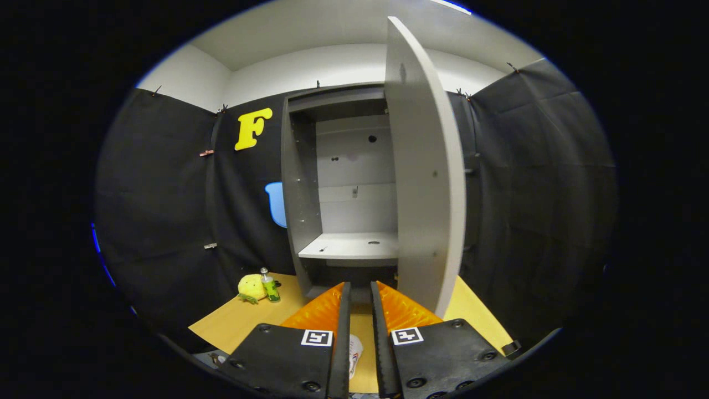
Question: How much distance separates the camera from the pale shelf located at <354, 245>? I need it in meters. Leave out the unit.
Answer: 0.592

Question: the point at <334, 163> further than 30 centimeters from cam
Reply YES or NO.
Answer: YES

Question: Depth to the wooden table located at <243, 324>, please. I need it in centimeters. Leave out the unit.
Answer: 42.4

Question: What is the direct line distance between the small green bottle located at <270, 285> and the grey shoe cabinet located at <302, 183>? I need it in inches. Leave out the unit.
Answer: 19.0

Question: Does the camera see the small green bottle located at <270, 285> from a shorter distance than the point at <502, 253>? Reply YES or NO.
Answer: YES

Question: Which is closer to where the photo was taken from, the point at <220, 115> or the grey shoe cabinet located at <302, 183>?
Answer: grey shoe cabinet located at <302, 183>

